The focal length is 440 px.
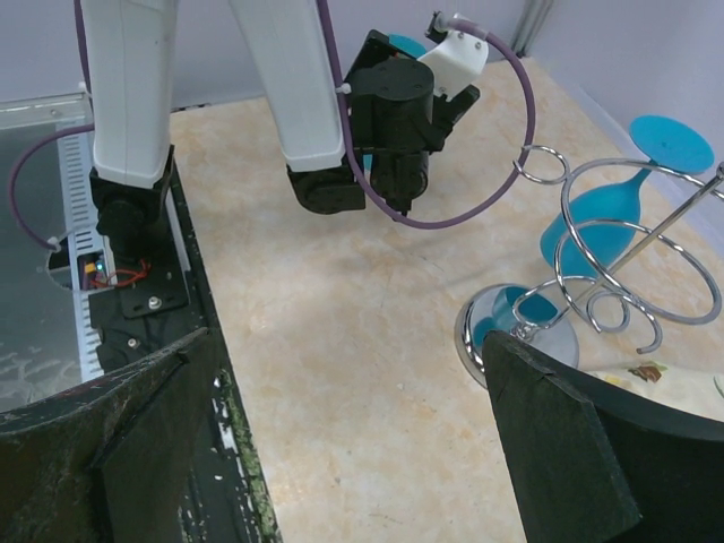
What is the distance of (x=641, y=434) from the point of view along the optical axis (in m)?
0.067

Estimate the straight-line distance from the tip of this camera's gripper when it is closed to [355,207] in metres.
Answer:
0.300

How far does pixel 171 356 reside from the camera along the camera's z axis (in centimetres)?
11.1

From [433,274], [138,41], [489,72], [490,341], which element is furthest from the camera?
[489,72]

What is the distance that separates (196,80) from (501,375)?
0.749m

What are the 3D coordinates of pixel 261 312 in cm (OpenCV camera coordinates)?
(-11.6, 4.4, 51.5)

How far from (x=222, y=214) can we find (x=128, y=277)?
0.460 ft

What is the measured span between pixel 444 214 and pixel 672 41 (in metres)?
0.440

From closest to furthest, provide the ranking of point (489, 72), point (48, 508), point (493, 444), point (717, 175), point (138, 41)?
point (48, 508), point (717, 175), point (138, 41), point (493, 444), point (489, 72)

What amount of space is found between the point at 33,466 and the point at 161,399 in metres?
0.041

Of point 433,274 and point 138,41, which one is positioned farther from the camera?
point 433,274

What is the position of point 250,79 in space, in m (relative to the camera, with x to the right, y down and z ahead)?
(-0.190, -0.333, 0.752)

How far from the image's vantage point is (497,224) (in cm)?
62.8

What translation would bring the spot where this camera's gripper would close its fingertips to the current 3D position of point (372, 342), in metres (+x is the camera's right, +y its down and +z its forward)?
(0.016, 0.057, 0.362)

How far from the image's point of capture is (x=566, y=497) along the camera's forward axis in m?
0.090

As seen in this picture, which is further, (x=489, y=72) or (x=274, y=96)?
(x=489, y=72)

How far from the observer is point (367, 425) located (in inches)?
18.16

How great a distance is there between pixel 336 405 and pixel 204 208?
311 mm

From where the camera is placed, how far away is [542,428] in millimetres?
102

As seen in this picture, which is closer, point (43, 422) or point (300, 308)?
point (43, 422)

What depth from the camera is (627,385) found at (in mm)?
445

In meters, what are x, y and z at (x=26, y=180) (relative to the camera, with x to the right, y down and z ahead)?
(-0.436, -0.123, 0.570)

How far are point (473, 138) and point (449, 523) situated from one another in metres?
0.557

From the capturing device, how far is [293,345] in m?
0.499

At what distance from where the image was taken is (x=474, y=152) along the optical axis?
2.306 feet

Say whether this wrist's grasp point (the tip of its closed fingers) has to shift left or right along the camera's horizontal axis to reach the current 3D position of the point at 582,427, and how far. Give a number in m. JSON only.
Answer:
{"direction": "right", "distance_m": 0.046}

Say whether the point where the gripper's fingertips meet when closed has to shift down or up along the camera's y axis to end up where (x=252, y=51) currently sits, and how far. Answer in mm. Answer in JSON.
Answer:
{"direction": "up", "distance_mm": 179}
